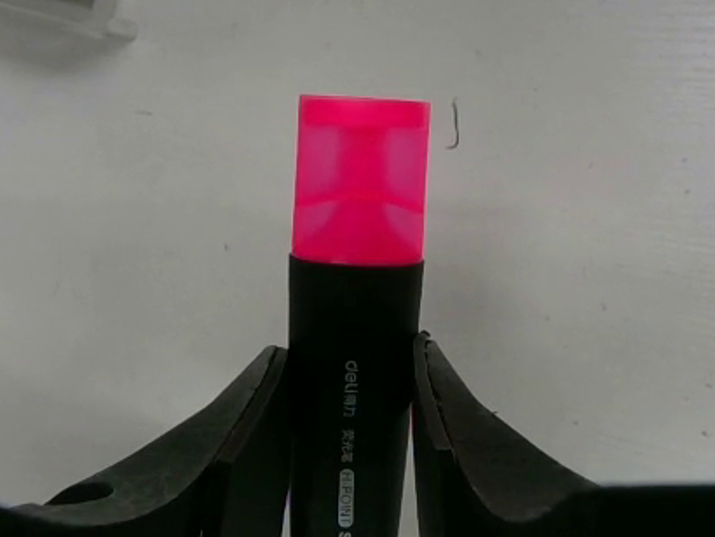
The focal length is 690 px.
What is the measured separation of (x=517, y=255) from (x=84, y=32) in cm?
24.7

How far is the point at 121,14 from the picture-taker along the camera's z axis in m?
0.34

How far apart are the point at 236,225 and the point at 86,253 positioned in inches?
4.01

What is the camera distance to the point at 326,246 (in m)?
0.14

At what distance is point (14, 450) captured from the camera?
421 mm

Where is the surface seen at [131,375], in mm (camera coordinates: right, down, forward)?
(-120, 57, 369)

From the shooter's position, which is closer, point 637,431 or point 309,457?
point 309,457

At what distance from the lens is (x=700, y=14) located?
8.94 inches

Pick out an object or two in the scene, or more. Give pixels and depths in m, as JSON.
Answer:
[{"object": "marker", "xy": [356, 300], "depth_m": 0.137}]

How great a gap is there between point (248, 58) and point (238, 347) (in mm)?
135

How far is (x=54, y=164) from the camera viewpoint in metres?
0.38

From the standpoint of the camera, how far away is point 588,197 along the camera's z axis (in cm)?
25.1

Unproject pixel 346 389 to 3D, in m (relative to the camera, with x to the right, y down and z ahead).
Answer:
(-0.002, 0.025, 0.141)

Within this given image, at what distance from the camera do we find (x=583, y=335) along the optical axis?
0.844 ft

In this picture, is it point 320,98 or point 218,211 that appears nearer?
point 320,98

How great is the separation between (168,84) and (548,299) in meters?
0.21

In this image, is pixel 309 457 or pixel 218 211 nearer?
pixel 309 457

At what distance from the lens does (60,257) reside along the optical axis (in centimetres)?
38.4
